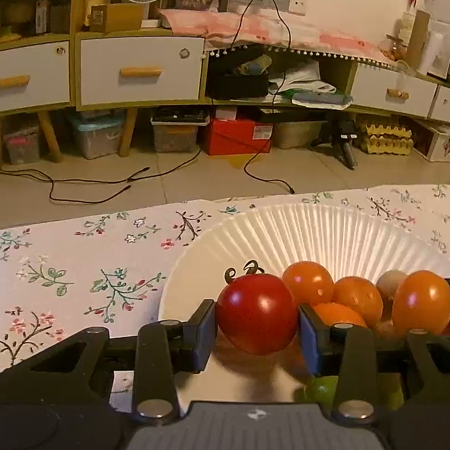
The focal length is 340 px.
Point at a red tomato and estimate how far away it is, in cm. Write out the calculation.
Pixel: (256, 314)
Opposite edges: (257, 273), (257, 355)
Span in pixels = 355 - 273 = 82 px
Actual span ~ 3.6 cm
Distance = focal length * actual span / span in pixels = 340 * 3.6 / 82 = 14.9 cm
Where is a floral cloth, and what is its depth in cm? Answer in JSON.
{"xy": [38, 279], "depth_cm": 19.8}
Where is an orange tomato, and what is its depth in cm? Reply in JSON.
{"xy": [423, 302], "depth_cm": 14.6}
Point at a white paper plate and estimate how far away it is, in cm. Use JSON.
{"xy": [312, 229], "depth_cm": 24.1}
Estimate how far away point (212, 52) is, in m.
0.894
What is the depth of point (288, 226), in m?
0.236
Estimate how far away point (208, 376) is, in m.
0.140
